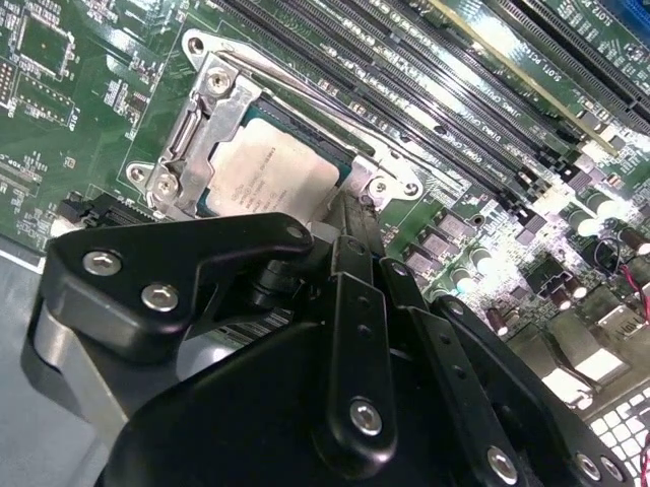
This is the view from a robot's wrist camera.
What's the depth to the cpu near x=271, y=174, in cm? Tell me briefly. Its depth is about 15.2 centimeters.
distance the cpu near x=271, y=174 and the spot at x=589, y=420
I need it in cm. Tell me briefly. Estimated: 17.0 centimeters.
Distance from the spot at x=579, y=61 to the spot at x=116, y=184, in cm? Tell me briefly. The distance is about 17.9 centimeters.
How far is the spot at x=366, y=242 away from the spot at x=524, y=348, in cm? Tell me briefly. 11.0 centimeters or so.
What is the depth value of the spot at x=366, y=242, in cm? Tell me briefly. 13.4 centimeters from the camera.
